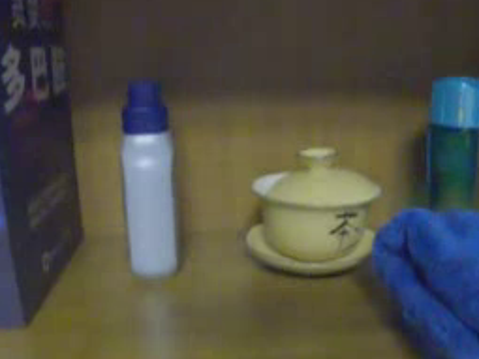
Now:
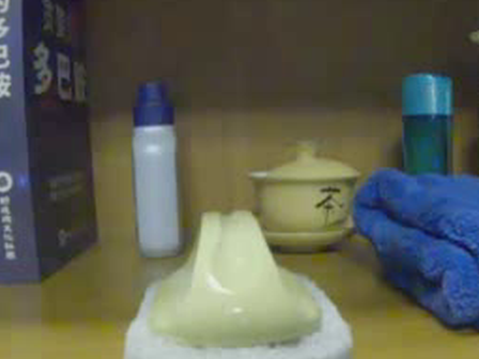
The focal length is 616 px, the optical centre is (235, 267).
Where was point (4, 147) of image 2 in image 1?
out of view
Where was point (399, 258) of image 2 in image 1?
[431, 343]
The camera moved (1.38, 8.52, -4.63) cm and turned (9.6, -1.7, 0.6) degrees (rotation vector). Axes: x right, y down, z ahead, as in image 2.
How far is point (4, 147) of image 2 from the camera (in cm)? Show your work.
In image 1: out of view, so can't triangulate
Depth by eye ≈ 34.9 cm
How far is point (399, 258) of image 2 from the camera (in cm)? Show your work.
In image 1: (431, 343)
Lens distortion: too large to triangulate
Depth by eye ≈ 29.9 cm
